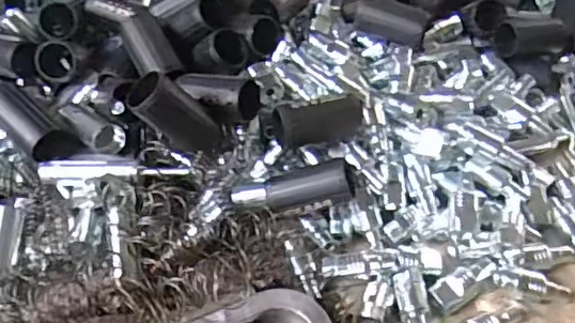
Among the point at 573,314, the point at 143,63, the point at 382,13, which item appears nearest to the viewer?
the point at 573,314

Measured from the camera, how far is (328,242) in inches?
17.52

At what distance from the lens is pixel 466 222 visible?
0.440 meters

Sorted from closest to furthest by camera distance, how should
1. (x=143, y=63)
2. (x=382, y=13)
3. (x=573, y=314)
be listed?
(x=573, y=314), (x=143, y=63), (x=382, y=13)

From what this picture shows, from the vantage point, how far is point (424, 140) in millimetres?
461

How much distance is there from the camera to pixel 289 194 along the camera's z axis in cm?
43.5

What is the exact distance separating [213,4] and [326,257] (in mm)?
230

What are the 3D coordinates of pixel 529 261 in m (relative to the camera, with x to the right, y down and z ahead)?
(0.176, 0.073, 0.438)

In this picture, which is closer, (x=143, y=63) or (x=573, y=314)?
(x=573, y=314)

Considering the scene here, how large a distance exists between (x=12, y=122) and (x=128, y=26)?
11.5cm

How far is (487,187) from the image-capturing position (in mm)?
468

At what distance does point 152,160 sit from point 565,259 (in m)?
0.318

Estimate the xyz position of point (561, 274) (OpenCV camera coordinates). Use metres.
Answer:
(0.202, 0.083, 0.445)

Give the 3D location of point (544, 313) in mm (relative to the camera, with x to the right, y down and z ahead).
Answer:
(181, 107, 424)

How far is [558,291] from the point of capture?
42.8cm

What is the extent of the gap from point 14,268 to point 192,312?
0.139 metres

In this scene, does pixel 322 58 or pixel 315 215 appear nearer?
pixel 315 215

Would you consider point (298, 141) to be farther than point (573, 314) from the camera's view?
Yes

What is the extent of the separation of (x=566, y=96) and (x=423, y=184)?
0.183 meters

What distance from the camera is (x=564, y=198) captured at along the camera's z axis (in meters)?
0.480

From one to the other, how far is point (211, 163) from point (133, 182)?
0.061 m

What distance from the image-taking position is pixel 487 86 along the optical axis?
52.1 cm

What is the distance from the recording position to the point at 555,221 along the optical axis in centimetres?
46.4
